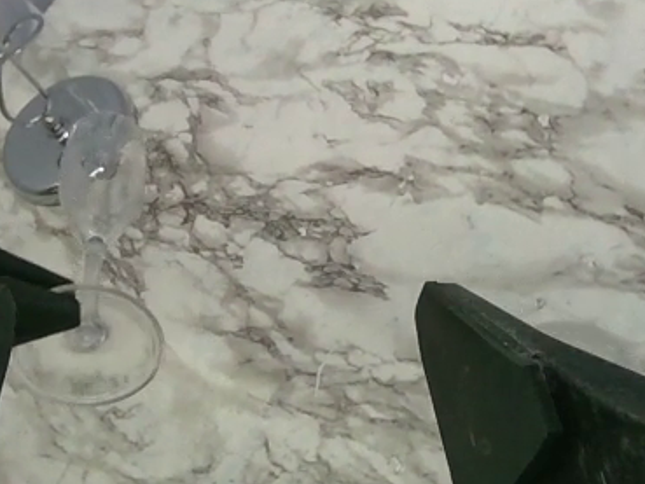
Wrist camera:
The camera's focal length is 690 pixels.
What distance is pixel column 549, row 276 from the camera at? 49.0 centimeters.
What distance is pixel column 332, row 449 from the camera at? 47.3 centimeters.
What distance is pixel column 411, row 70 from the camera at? 60.1 centimeters.
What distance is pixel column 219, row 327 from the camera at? 53.6 centimeters.
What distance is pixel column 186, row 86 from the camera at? 66.5 centimeters.
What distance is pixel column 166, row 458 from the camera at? 49.8 centimeters.
